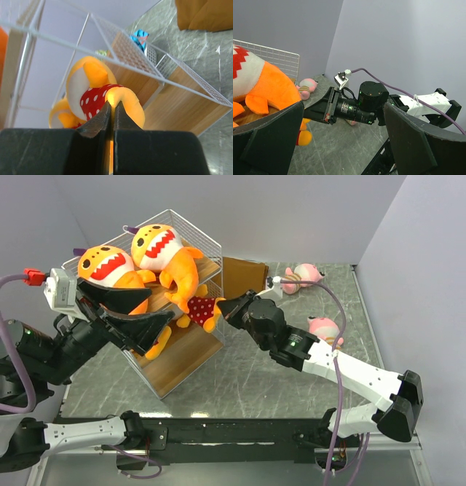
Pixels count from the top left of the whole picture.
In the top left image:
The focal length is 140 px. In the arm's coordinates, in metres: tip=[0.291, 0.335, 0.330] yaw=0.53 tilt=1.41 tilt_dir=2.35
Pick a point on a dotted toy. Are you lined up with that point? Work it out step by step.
Dotted toy: pixel (95, 100)
Where the gripper would land if lowered vertically: (139, 109)
Gap right in the image ≈ -0.025 m
Gap up in the image ≈ 0.009 m
Image right, in the arm's axes = (cos(yaw), sin(yaw)) = (cos(0.53), sin(0.53)) = (0.863, 0.506)
Image up, in the arm's axes = (-sin(yaw), cos(yaw)) = (-0.506, 0.863)
Move = gap right · image right + gap up · image up = -0.025 · (0.863, 0.506) + 0.009 · (-0.506, 0.863) = (-0.026, -0.005) m
Goal = tip + move = (0.291, 0.335) + (-0.026, -0.005) = (0.265, 0.330) m
Length of the move = √((-0.026)² + (-0.005)²) = 0.026 m
Lined up (within 0.02 m)? 0.026 ≥ 0.02, so no
